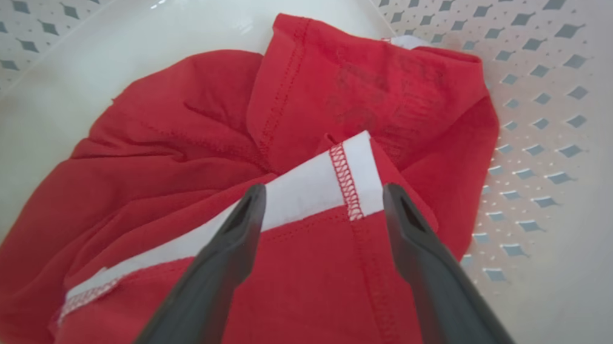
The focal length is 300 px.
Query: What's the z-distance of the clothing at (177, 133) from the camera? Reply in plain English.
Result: Approximately 6.2in.
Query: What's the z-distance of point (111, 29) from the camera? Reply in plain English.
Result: Approximately 6.7in.
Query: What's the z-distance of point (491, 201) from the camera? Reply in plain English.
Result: Approximately 5.1in.
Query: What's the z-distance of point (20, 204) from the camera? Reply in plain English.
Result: Approximately 6.4in.
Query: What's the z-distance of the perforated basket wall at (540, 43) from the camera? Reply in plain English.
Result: Approximately 5.0in.
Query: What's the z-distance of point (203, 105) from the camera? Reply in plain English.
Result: Approximately 6.3in.
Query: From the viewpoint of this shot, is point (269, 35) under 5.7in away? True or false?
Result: False
